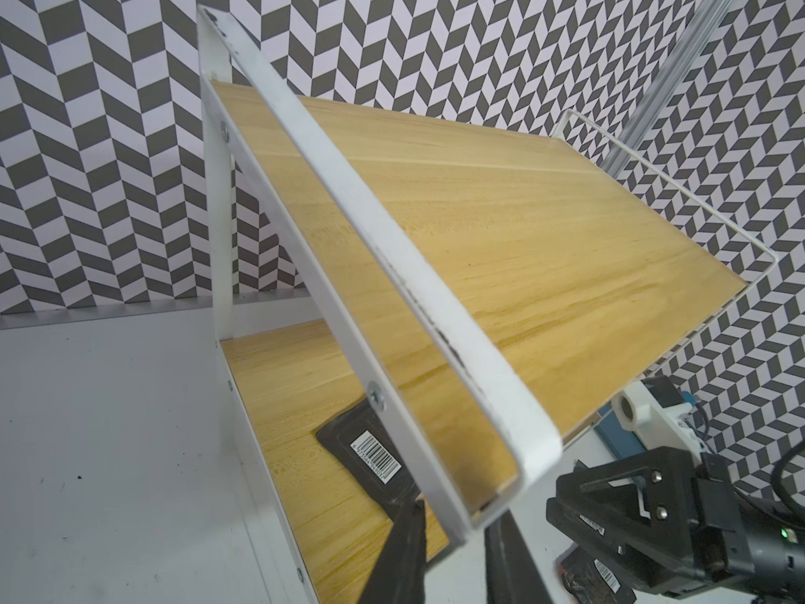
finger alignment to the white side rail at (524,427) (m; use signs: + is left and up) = [-0.018, 0.036]
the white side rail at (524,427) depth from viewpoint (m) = 0.069
